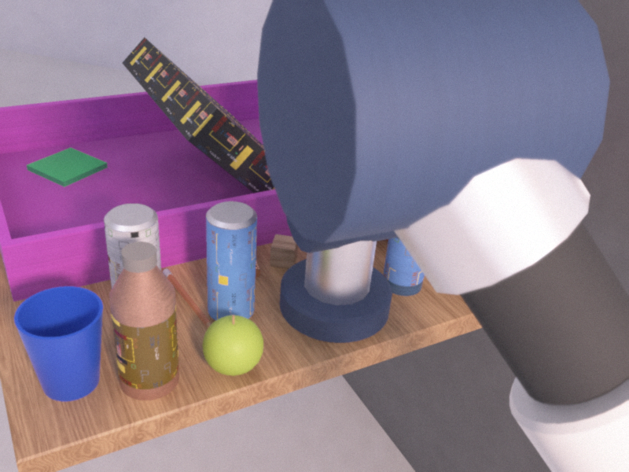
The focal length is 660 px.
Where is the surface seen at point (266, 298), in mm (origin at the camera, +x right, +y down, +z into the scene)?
(-58, 75, 789)

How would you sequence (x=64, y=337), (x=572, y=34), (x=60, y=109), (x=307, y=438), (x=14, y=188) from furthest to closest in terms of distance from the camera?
(x=307, y=438)
(x=60, y=109)
(x=14, y=188)
(x=64, y=337)
(x=572, y=34)

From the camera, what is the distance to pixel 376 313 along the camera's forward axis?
0.728 m

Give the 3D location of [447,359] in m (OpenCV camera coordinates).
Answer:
(0.278, 0.259, 1.380)

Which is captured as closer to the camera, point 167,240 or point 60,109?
point 167,240

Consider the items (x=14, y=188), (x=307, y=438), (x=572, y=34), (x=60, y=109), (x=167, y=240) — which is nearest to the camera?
(x=572, y=34)

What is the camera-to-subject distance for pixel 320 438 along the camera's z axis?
5.436 feet

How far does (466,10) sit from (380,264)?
0.644 meters

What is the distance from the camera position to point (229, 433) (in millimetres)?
1651

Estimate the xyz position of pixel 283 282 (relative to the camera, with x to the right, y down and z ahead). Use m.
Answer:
(-0.036, 0.053, 0.763)

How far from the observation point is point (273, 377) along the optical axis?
0.680m

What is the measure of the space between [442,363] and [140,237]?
90.4cm

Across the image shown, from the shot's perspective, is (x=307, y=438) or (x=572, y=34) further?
(x=307, y=438)

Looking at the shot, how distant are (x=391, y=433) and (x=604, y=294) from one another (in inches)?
57.98

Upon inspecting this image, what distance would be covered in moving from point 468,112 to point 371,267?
513 millimetres

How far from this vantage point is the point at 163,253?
816mm

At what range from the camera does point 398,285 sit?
807 millimetres

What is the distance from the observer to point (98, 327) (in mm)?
611

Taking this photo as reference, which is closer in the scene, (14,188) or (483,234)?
(483,234)

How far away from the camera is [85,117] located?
1.081 metres

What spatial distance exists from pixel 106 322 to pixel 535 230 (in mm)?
586

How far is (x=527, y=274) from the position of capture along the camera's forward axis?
25.9 centimetres

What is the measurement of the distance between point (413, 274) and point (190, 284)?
0.887 feet
